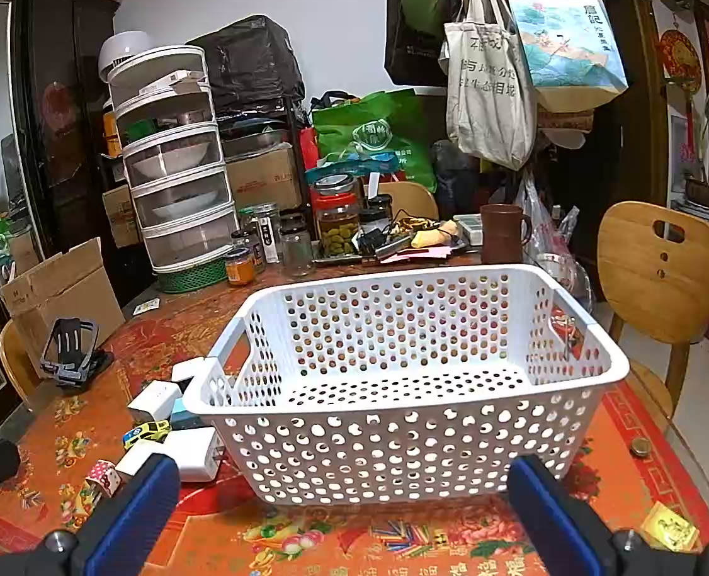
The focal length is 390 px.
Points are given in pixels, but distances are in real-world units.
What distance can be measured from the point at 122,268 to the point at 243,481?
1274 millimetres

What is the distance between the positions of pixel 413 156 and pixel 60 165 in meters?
1.256

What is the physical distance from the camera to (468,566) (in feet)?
0.700

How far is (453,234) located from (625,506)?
0.664 metres

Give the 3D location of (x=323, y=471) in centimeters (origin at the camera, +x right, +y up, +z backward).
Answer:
(-2.1, -12.6, -24.5)

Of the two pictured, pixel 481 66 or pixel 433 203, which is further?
pixel 433 203

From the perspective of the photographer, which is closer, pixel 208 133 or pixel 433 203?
pixel 208 133

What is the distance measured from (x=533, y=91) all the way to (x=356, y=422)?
912mm

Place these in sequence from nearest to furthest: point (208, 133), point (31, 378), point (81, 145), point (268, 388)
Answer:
point (268, 388)
point (31, 378)
point (208, 133)
point (81, 145)

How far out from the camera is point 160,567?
22.8cm

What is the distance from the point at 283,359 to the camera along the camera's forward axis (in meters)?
0.417

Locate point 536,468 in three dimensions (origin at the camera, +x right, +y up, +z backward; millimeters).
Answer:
(50, -47, -89)

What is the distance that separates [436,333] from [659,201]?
2.106 meters

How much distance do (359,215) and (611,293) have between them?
28.81 inches

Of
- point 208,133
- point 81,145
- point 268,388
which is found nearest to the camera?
point 268,388

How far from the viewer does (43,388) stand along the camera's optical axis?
0.526 m

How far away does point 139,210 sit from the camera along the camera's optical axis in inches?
32.14

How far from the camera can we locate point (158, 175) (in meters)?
0.788

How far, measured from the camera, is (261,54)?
1120 mm

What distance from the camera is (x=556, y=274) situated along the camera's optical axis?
92.8 cm

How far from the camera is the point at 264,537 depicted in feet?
0.849

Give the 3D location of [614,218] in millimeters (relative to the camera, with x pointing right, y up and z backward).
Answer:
(716, 218, -891)

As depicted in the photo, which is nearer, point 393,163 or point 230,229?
point 230,229
